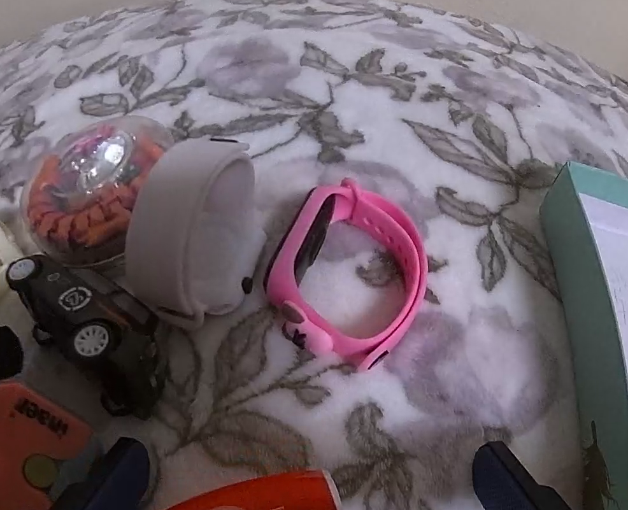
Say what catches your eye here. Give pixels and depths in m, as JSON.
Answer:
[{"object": "salmon box", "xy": [14, 452], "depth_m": 0.072}, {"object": "pink watch", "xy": [350, 274], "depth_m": 0.138}]

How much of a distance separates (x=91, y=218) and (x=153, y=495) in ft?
0.319

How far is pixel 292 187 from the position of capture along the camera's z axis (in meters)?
0.163

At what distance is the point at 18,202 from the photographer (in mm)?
164

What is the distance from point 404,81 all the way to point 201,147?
15.3cm

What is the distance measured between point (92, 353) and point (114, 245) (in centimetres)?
5.2

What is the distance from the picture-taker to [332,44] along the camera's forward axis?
24.4 cm

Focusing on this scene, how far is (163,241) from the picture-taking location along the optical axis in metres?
0.100

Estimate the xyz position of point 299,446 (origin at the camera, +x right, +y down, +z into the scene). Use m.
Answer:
(-0.004, 0.055, 0.104)

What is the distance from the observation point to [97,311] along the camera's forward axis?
0.317 ft

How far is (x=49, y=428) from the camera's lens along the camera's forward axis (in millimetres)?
81

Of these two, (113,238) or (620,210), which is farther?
(620,210)

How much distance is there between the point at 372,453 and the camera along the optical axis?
102 mm

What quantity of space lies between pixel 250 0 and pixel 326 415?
0.366 meters

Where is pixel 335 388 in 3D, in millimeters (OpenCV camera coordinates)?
(7, 40, 114)

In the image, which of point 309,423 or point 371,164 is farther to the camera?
point 371,164

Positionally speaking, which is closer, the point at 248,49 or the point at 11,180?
the point at 11,180

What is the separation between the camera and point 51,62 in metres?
0.282
